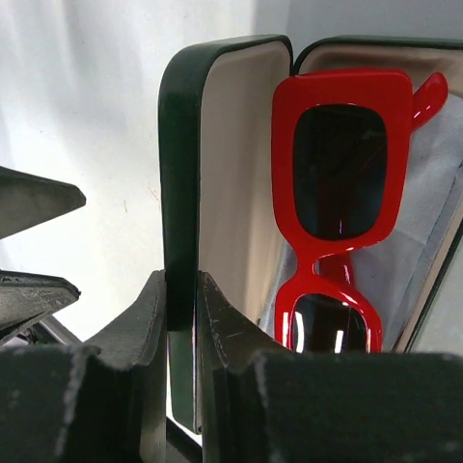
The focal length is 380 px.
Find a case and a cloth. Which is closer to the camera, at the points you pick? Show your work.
Case: pixel (218, 84), depth: about 11.0 cm
Cloth: pixel (392, 269), depth: about 16.2 cm
Comparison: 11.0 < 16.2
Closer to the camera: case
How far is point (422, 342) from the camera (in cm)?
16.6
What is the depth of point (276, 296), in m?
0.20
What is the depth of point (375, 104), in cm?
13.4
